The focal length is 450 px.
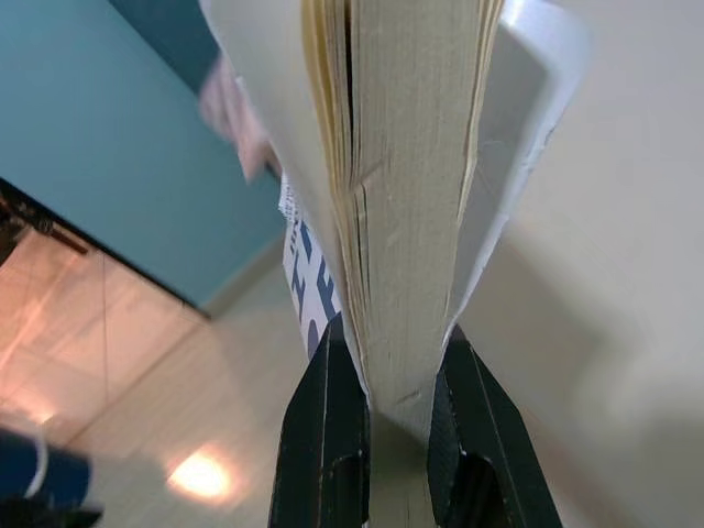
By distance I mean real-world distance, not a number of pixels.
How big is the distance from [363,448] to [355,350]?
0.047 feet

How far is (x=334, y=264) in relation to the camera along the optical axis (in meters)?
0.065

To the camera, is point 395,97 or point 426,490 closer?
point 395,97

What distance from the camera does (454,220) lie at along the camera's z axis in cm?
6.2

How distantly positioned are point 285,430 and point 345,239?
3.1cm

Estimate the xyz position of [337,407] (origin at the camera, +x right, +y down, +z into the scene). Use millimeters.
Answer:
(-2, 23, 68)

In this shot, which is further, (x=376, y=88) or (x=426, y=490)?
(x=426, y=490)

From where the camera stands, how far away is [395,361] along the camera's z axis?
0.069 m

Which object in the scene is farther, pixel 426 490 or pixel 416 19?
pixel 426 490

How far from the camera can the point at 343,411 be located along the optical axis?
6.8 centimetres

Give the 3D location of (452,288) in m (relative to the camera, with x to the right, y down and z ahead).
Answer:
(0.016, 0.005, 0.068)

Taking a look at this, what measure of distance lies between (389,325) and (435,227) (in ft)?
0.053

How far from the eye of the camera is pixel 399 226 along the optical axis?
62 mm

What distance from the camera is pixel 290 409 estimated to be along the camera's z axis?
0.072m

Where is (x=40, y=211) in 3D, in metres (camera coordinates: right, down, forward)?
(-0.769, -0.113, 1.097)

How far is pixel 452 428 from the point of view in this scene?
0.219 feet

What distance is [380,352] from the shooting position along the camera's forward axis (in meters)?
0.068

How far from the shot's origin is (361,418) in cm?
6.8

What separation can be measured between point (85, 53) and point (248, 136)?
1.553 ft
